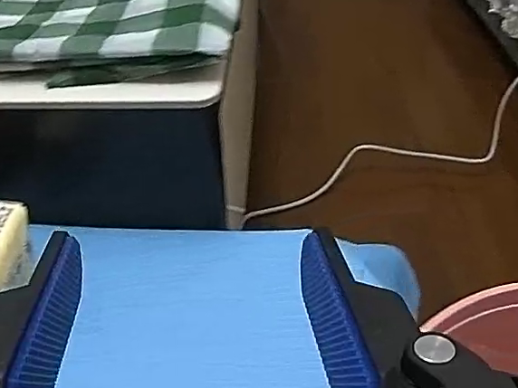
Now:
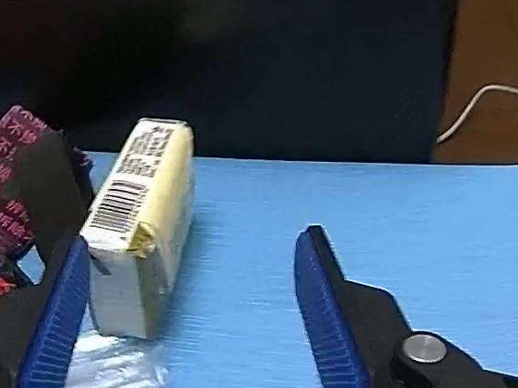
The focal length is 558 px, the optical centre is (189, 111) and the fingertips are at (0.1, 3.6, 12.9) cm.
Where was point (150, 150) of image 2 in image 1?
out of view
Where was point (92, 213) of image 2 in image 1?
out of view
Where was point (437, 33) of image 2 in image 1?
[204, 137]
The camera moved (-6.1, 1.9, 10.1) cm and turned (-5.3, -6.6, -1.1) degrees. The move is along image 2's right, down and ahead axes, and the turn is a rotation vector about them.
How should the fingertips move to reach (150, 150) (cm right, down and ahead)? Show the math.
In image 1: out of view, so can't triangulate
Estimated depth: about 21.6 cm
Right of the camera = (x - centre x) * depth / focal length = (150 - 189) * 21.6 / 558 = -1.5 cm
Down from the camera = (y - centre y) * depth / focal length = (150 - 111) * 21.6 / 558 = 1.5 cm
Offset = (right, down, depth) - fingertips = (-1.5, 1.5, 21.6) - (0.1, 3.6, 12.9) = (-1.6, -2.1, 8.7) cm
Between the fingers? no
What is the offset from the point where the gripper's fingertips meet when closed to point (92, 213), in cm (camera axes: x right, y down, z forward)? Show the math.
In image 1: out of view, so can't triangulate
Estimated depth: about 18.6 cm
Right of the camera = (x - centre x) * depth / focal length = (92 - 189) * 18.6 / 558 = -3.2 cm
Down from the camera = (y - centre y) * depth / focal length = (213 - 111) * 18.6 / 558 = 3.4 cm
Offset = (right, down, depth) - fingertips = (-3.2, 3.4, 18.6) - (0.1, 3.6, 12.9) = (-3.3, -0.2, 5.7) cm
Between the fingers? no
